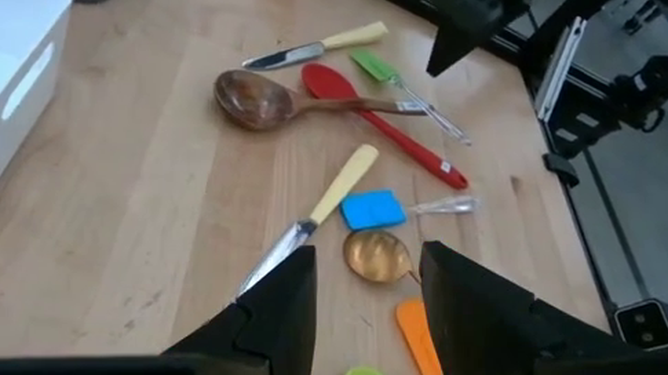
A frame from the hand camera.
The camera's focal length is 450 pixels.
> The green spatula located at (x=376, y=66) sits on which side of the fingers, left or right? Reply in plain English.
Right, no doubt.
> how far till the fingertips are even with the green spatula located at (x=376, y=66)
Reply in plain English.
It's 40.2 cm.
